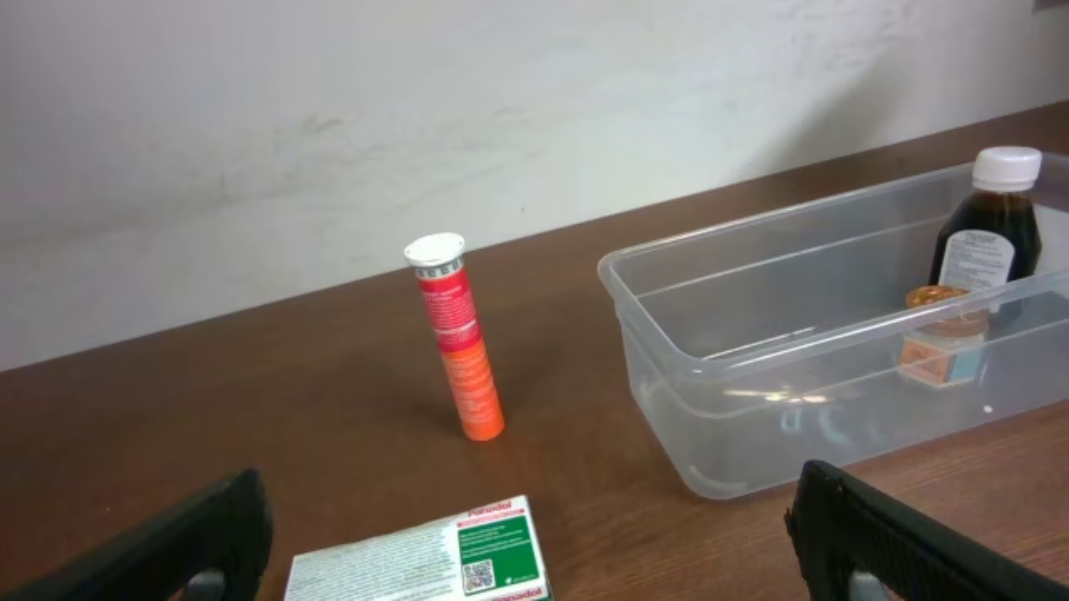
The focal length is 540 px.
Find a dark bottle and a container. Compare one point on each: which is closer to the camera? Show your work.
Dark bottle: pixel (989, 244), depth ≈ 34.5 cm
Container: pixel (765, 319), depth ≈ 38.6 cm
Comparison: 34.5 < 38.6
Answer: dark bottle
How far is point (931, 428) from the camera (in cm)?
29.4
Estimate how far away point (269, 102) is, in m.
0.531
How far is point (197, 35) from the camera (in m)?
0.495
